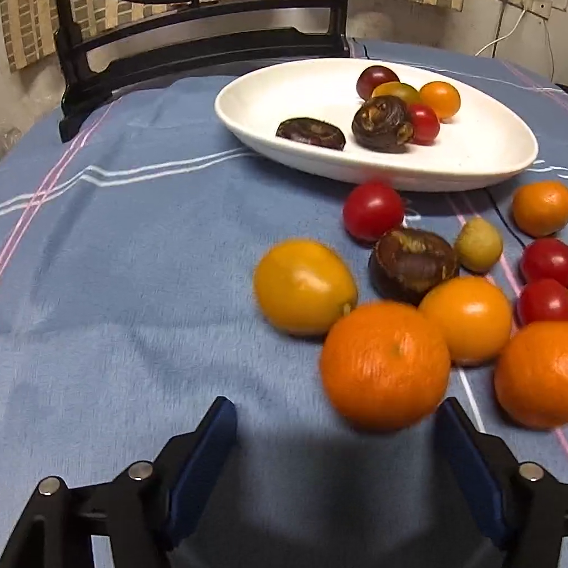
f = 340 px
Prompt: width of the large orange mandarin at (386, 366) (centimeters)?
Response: 4.2 cm.

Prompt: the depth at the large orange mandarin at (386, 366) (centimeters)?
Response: 9.8 cm.

